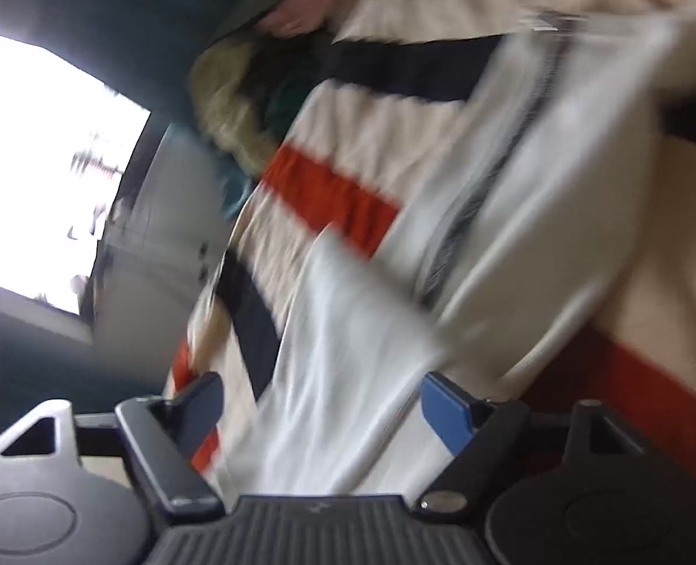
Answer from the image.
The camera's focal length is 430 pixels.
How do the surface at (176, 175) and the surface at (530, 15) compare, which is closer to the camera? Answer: The surface at (530, 15).
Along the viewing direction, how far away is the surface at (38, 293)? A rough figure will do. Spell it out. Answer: One hundred seventy-nine centimetres.
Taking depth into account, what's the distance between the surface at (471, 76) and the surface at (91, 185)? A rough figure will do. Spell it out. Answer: One hundred ninety-five centimetres.
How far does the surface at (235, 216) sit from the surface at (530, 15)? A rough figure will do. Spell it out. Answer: One hundred forty-four centimetres.
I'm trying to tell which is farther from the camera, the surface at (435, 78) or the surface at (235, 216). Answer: The surface at (235, 216).
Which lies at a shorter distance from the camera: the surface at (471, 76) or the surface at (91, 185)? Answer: The surface at (471, 76).
